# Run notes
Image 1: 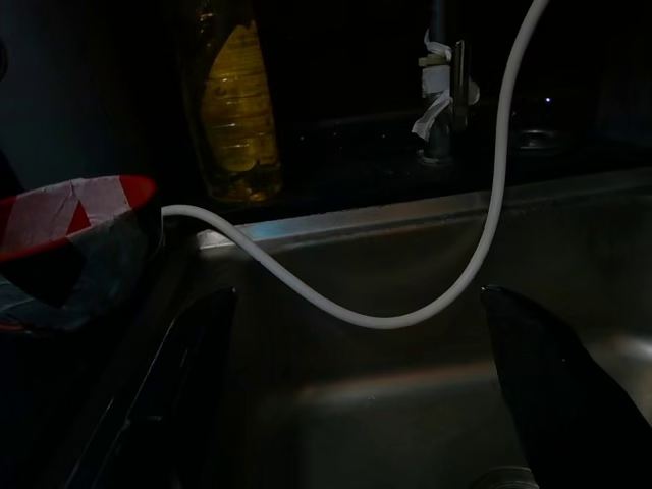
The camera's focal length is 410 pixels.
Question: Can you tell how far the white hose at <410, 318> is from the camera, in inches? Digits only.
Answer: 15.8

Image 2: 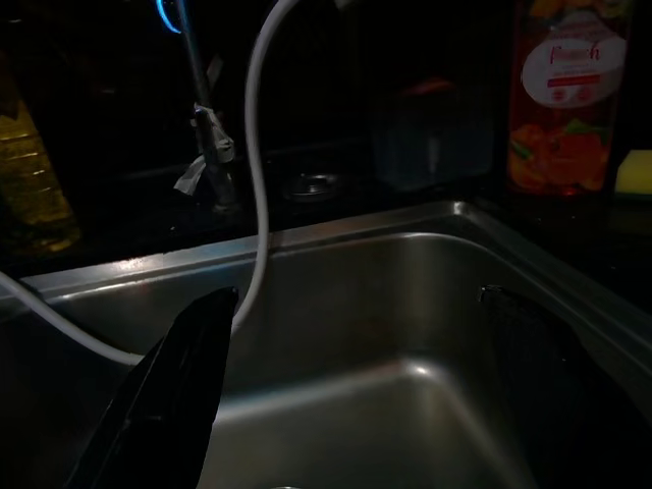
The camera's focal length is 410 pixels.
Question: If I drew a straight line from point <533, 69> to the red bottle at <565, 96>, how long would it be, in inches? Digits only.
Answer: 1.5

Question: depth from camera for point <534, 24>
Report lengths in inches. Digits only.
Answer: 14.2

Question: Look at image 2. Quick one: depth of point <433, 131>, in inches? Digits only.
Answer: 18.3

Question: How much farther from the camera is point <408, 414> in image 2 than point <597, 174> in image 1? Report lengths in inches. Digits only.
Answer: 2.6

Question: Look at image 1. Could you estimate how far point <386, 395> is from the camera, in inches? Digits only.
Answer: 18.0

